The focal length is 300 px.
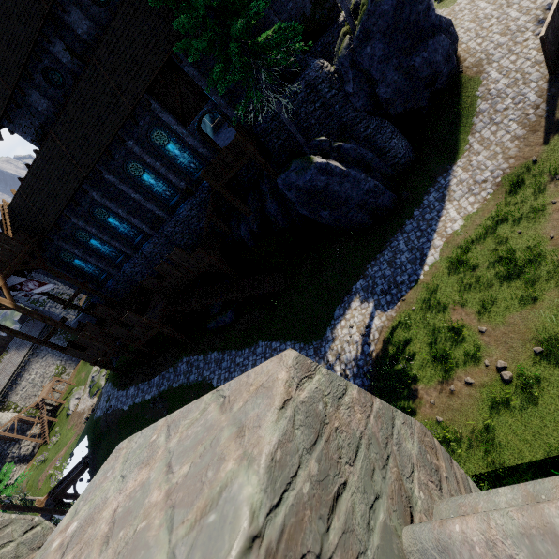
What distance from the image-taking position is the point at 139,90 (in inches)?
663

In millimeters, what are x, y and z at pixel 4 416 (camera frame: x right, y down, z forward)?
(-38104, 18962, 41559)

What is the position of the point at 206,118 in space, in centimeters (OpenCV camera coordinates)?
(-718, -1592, 2914)

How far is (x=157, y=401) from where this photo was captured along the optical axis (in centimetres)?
2178

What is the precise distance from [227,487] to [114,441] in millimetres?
29124

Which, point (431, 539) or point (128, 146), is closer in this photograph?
point (431, 539)

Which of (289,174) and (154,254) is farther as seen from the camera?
(154,254)

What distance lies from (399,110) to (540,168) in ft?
25.6

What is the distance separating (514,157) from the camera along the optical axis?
13879mm

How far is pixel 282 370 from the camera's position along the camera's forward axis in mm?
1107

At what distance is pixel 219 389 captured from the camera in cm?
135

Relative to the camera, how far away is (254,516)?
27.4 inches

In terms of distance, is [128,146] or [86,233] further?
[86,233]

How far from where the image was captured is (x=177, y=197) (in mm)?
21879

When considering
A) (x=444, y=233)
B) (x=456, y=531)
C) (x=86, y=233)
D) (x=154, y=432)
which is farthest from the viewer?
(x=86, y=233)

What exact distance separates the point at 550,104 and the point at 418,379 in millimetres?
13757

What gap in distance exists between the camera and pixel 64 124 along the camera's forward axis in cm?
1923

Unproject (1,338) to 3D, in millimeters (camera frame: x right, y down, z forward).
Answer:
(-42749, 8956, 45833)

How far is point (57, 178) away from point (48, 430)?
40.0 metres

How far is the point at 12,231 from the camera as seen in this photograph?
24.1 m

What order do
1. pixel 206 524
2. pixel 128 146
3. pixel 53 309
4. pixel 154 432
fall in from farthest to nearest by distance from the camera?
1. pixel 53 309
2. pixel 128 146
3. pixel 154 432
4. pixel 206 524

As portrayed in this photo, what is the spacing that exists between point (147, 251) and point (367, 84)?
19608 millimetres

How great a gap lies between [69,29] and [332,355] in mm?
24238
